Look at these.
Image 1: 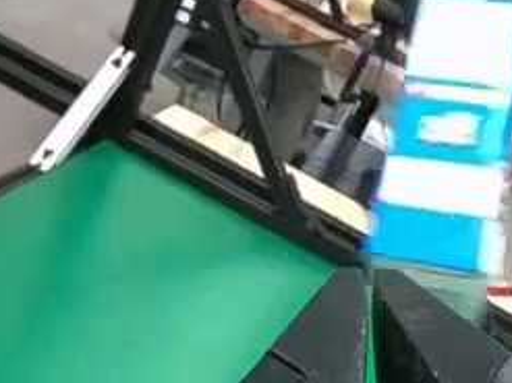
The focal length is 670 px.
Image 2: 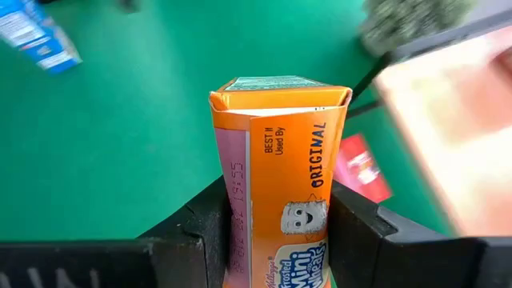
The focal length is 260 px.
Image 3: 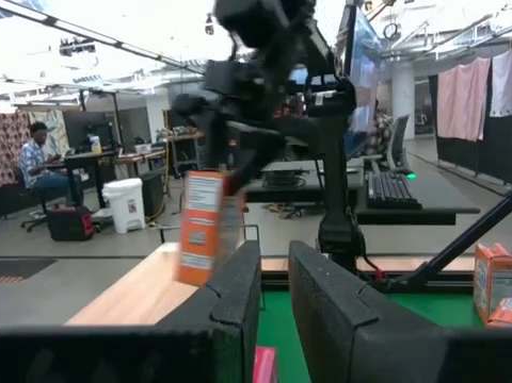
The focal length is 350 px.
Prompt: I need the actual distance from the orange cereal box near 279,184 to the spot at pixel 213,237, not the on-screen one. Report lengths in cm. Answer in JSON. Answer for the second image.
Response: {"estimate_cm": 2.3}

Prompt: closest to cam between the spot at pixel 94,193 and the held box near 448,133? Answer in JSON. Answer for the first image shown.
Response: {"estimate": "held box near 448,133"}

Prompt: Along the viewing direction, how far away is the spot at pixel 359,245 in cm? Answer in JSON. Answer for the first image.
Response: {"estimate_cm": 76.9}

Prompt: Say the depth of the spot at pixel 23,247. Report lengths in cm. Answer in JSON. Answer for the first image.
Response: {"estimate_cm": 55.9}

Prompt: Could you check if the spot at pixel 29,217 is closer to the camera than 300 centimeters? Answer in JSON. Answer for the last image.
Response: {"estimate": false}

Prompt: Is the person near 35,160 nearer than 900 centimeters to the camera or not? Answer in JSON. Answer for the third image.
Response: {"estimate": true}

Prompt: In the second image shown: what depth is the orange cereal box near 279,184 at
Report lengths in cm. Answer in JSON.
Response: {"estimate_cm": 7.3}

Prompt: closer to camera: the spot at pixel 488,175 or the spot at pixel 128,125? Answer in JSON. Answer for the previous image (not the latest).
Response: {"estimate": "spot at pixel 488,175"}

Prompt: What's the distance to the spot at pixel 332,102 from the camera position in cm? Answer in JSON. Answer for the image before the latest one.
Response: {"estimate_cm": 7.0}

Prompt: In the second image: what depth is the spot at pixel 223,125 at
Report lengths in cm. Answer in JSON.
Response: {"estimate_cm": 7.2}

